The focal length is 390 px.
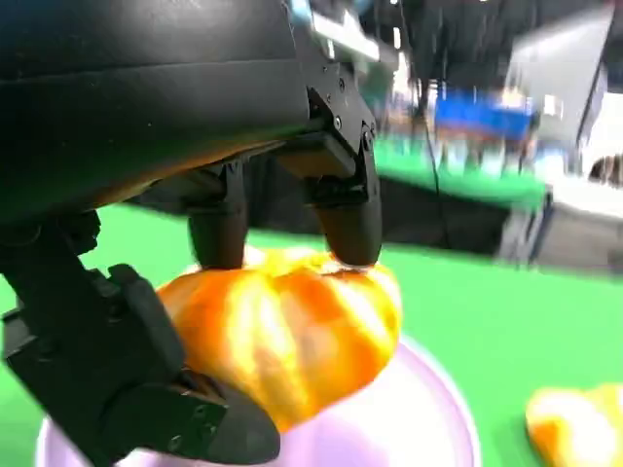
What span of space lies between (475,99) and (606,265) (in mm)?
588

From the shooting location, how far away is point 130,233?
1.451 ft

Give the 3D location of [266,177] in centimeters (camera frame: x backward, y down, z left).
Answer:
(-86.5, -13.0, 11.3)

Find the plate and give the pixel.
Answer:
[428, 428]

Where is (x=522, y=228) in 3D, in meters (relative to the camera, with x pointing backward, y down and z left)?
(-0.978, -0.018, -0.527)

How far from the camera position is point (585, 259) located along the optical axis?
1044 mm

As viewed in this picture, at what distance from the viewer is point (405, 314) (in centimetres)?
35.0

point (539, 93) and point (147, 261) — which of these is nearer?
point (147, 261)

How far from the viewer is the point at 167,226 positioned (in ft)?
1.586

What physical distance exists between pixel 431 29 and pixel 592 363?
246.4 cm

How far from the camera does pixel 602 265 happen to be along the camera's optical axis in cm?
104.3

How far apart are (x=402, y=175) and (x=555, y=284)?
0.494m

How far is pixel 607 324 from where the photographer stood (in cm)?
39.0

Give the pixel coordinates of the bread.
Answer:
[293, 332]

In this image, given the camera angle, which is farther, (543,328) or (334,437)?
(543,328)

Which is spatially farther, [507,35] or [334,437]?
[507,35]

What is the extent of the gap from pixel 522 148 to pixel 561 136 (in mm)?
457

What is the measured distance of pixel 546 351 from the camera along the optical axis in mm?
320

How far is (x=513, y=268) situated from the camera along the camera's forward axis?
0.523 meters
